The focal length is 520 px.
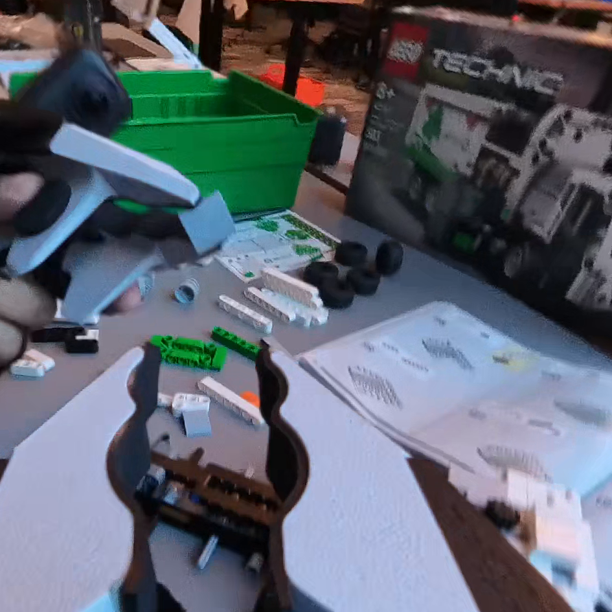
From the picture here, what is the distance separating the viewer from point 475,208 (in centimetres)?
54.8

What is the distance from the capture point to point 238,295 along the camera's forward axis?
46.2cm

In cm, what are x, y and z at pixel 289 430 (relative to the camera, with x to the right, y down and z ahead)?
(-0.4, 2.4, 9.9)

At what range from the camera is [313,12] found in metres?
4.037

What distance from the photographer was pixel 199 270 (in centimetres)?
48.8

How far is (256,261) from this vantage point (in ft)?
1.711

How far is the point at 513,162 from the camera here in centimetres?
51.7

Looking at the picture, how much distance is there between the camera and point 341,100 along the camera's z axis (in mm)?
4718

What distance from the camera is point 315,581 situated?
67mm

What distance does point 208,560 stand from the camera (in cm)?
23.7
